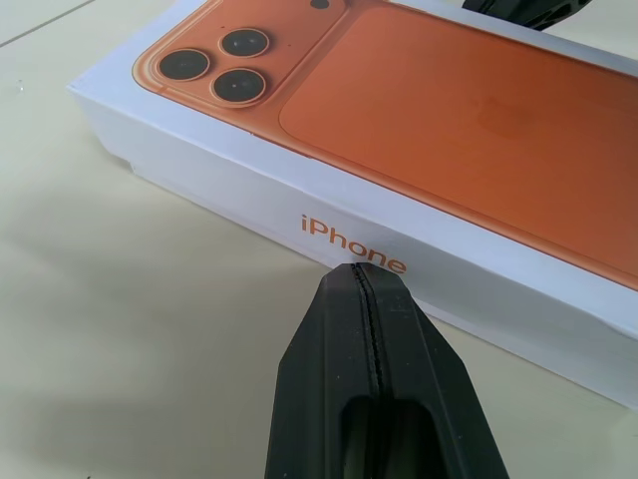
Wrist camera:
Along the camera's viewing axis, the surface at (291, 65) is 4.3 inches out.
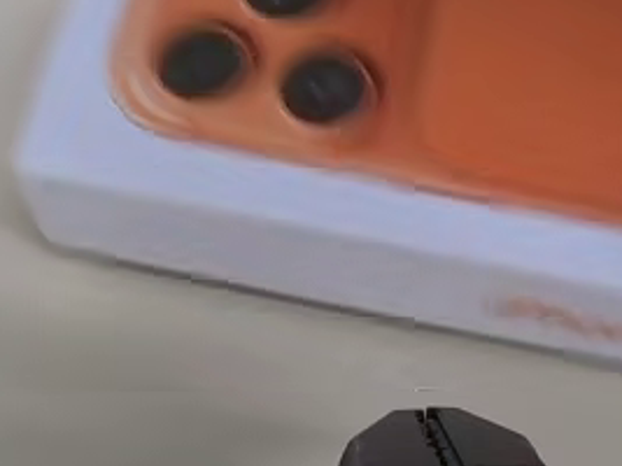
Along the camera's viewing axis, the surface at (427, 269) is 5.3 inches out.
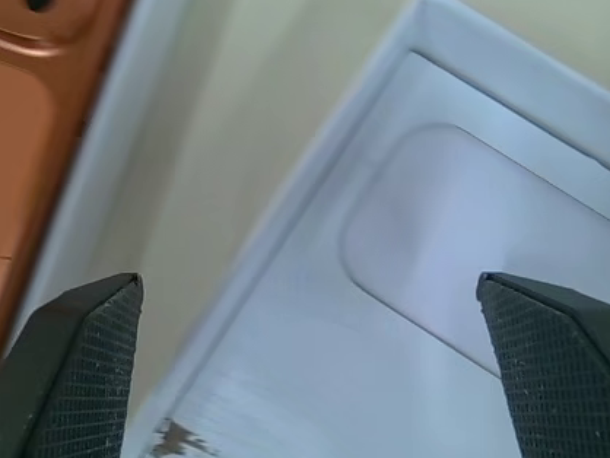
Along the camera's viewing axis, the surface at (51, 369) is 2.5 inches out.
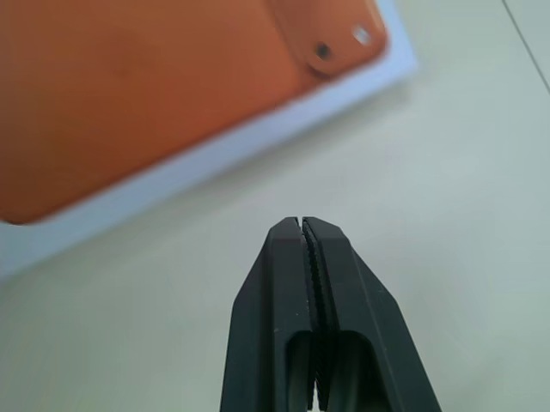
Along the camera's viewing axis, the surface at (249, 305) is 2.6 inches out.
